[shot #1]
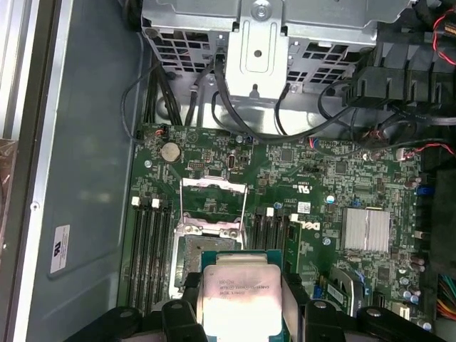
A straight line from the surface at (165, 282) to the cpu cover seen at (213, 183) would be 0.11 m long.
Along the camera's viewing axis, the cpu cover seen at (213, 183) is 0.30 m out.
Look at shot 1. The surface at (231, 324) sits 0.15 m from the camera.
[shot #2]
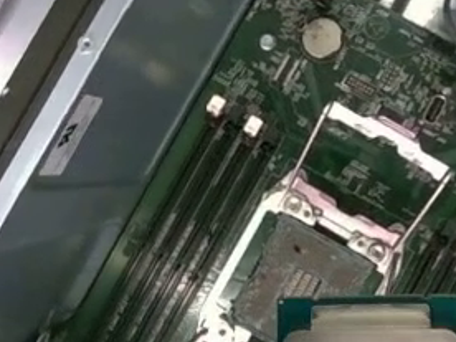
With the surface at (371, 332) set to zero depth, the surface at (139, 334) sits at 0.18 m.
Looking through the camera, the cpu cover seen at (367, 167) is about 0.32 m away.
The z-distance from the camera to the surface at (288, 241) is 0.32 m.
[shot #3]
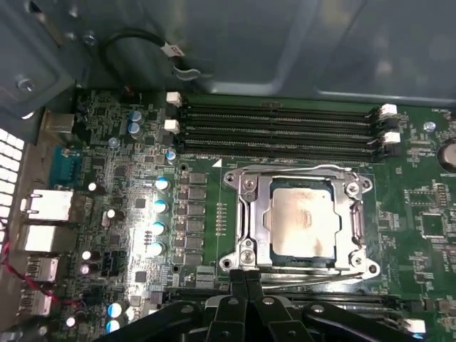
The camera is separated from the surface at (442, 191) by 0.20 m.
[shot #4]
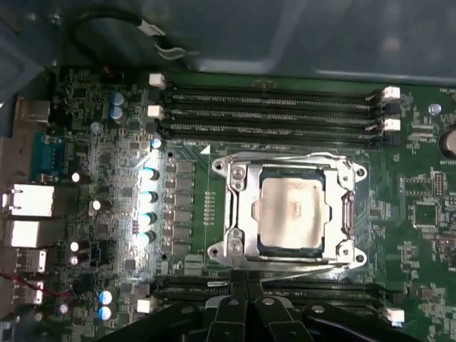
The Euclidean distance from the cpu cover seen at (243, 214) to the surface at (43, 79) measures 0.15 m.
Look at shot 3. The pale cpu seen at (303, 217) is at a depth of 0.18 m.
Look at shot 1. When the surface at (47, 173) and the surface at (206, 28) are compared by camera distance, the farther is the surface at (206, 28).
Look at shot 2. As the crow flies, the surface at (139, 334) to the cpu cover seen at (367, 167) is 0.14 m.
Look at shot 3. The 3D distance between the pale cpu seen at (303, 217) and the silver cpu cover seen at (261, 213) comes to 0.03 m.
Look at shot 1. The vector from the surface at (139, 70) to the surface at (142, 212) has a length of 0.15 m.
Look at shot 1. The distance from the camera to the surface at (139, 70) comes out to 0.30 m.
